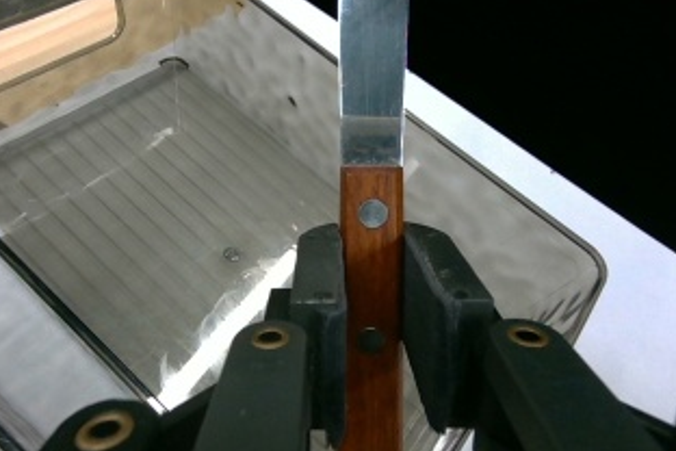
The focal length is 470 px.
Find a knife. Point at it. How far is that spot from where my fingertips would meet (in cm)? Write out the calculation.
Where the fingertips would meet: at (370, 261), depth ≈ 11.4 cm
Knife: at (371, 18), depth ≈ 8.5 cm
Ahead = object depth - fingertip depth = 8.5 - 11.4 = -2.9 cm
Right of the fingertips ≈ -0.2 cm
Down from the fingertips ≈ -4.6 cm
Straight-line distance = √(ahead² + right² + down²) = √((-2.9)² + (-0.2)² + (-4.6)²) = 5.4 cm
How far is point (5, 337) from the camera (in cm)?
19.5
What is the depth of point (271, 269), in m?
0.238
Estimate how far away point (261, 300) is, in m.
0.228
